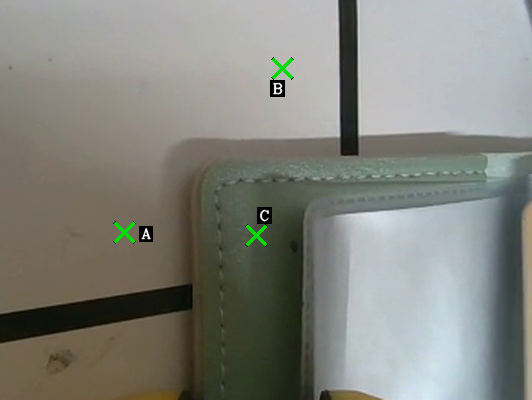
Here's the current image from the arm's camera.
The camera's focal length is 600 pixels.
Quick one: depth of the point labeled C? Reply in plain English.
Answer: I'd estimate 0.092 meters.
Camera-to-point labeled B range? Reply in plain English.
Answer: The depth is 0.097 meters.
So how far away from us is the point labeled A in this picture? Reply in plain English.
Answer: It's roughly 0.086 meters from the lens.
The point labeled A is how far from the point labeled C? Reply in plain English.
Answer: It's about 0.020 meters.
